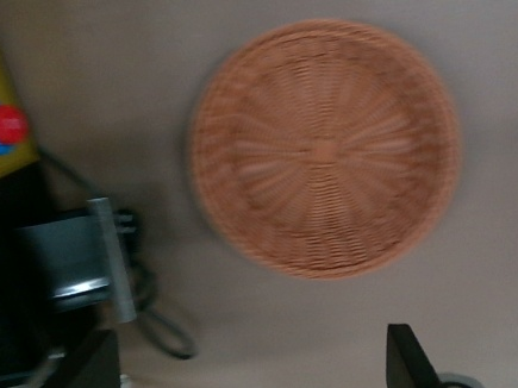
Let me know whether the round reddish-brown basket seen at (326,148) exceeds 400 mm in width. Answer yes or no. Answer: No.
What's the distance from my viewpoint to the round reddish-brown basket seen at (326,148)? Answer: It's 546 mm away.
